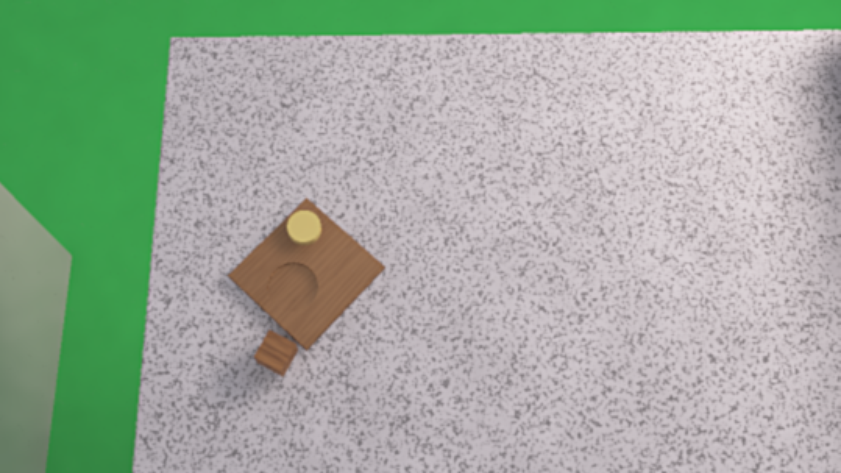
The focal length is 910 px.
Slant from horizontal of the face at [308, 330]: 1 degree
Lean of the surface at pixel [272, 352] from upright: 90 degrees
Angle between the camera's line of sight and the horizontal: 71 degrees
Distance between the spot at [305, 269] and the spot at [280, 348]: 0.089 metres
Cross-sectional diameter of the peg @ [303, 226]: 0.032 metres
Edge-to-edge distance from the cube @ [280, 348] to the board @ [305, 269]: 0.005 metres
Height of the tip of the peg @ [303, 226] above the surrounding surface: 0.011 metres
